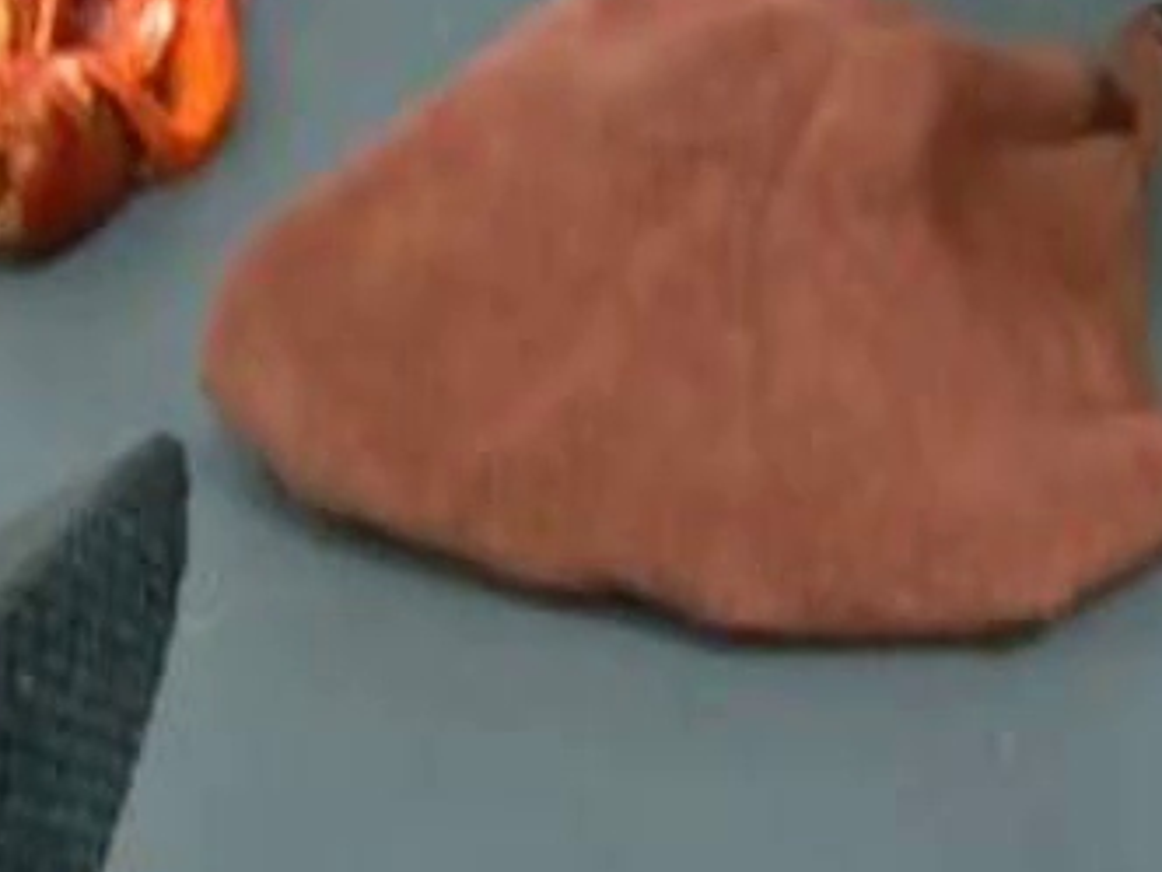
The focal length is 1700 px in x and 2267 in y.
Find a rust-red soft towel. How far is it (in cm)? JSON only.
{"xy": [733, 313], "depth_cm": 26.8}
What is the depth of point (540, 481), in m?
0.26
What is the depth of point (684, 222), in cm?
27.8
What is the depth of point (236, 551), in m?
0.27
